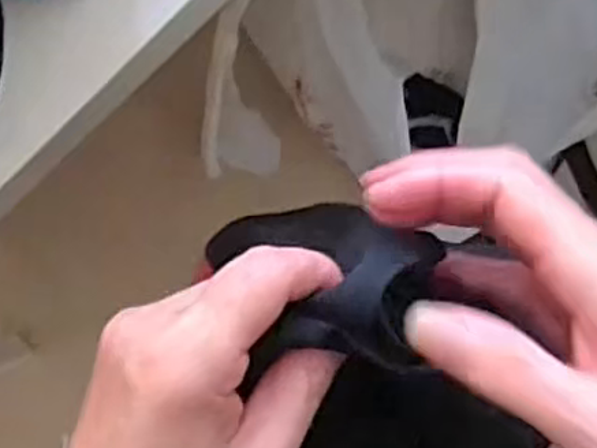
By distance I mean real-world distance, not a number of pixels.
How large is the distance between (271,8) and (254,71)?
0.087 meters

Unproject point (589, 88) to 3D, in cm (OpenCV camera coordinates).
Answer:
(36.2, -17.0, 108.9)

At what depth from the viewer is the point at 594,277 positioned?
25.2cm

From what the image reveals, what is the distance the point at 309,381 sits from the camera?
0.282 meters

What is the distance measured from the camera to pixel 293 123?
112.6cm

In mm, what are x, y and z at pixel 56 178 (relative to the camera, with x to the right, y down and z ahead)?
(-298, -56, 1053)

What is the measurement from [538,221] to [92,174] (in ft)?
2.896

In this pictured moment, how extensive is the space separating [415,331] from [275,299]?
0.042 metres

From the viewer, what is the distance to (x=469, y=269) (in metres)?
0.338

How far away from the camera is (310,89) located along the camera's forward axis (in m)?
1.040

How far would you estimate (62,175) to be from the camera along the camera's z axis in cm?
106.2

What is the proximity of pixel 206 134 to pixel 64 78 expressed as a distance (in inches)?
23.71

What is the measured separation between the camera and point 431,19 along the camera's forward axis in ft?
3.843

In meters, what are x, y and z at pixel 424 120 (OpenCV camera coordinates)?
(0.170, -0.141, 1.178)

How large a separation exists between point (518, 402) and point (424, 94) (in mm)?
960

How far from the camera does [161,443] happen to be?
0.821 feet

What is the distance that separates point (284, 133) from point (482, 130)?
0.253 m

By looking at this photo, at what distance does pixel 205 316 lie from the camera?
25.5 centimetres

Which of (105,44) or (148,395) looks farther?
(105,44)
